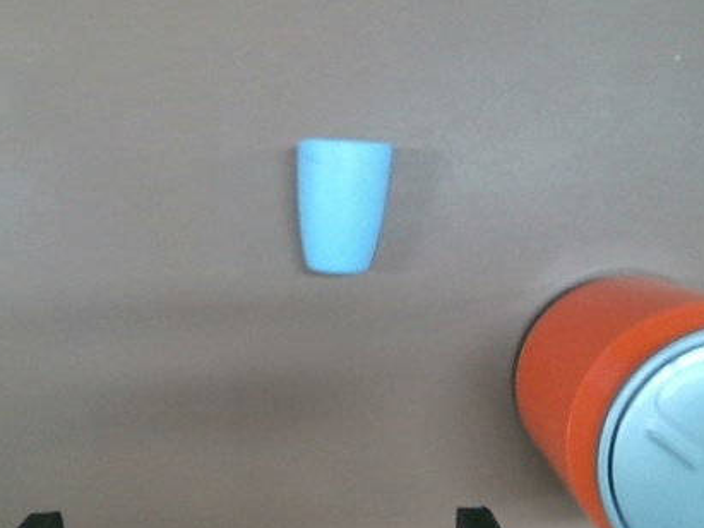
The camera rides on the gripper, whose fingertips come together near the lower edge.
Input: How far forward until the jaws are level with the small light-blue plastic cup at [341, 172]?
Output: about 37.5 centimetres
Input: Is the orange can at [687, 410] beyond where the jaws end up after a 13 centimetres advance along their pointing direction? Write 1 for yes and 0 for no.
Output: 1
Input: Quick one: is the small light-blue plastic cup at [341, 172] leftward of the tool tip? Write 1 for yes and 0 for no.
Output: 0
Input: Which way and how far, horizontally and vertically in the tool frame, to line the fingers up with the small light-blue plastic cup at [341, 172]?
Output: right by 4.3 centimetres, up by 10.0 centimetres
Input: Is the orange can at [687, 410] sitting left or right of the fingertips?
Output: right
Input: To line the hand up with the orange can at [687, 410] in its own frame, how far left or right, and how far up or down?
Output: right by 23.1 centimetres, down by 4.1 centimetres
